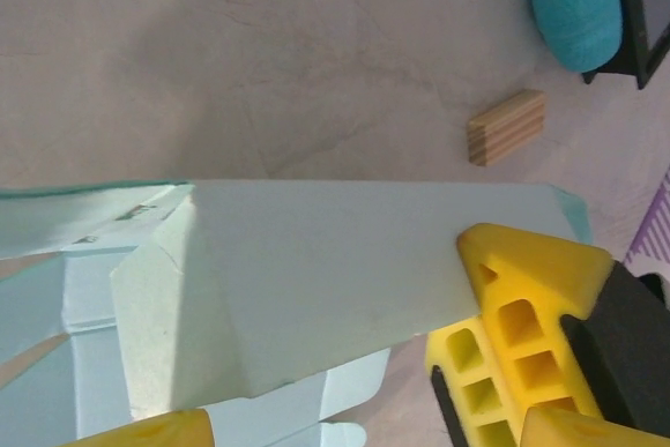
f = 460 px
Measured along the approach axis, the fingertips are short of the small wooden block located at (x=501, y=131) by 22 centimeters.
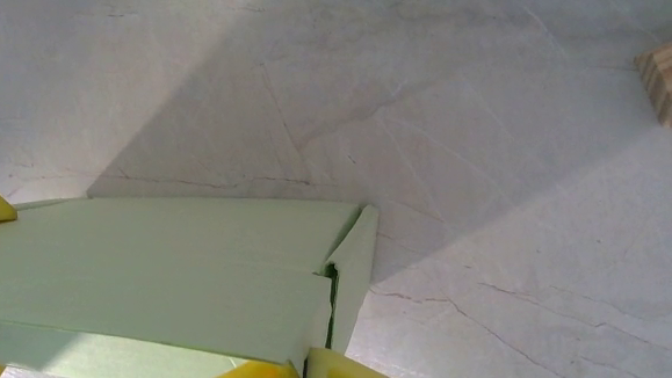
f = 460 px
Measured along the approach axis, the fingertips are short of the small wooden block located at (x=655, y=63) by 10 centimeters.
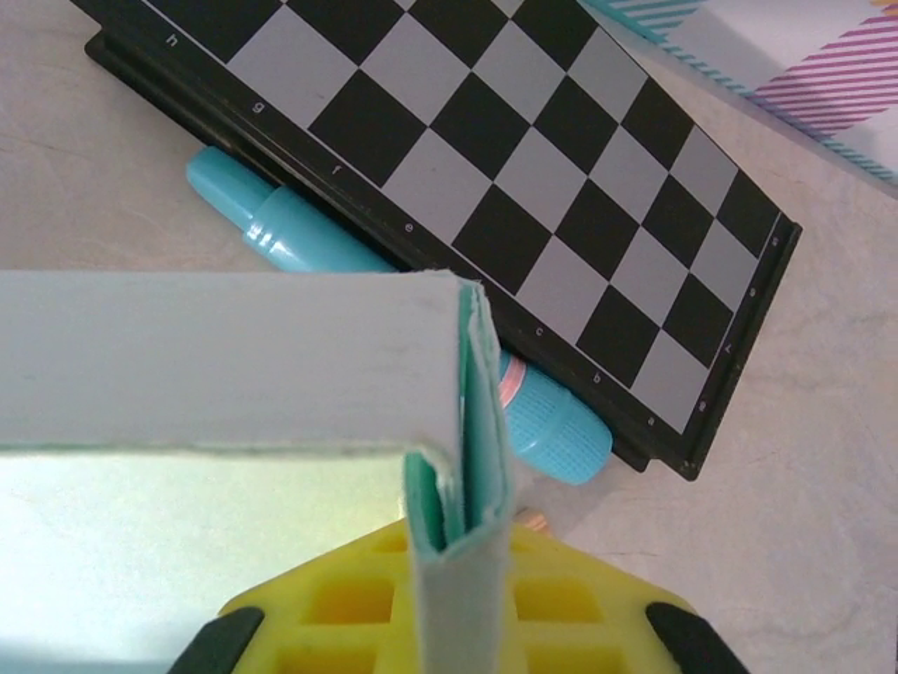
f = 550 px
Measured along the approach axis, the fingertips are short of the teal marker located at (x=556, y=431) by 15 centimeters.
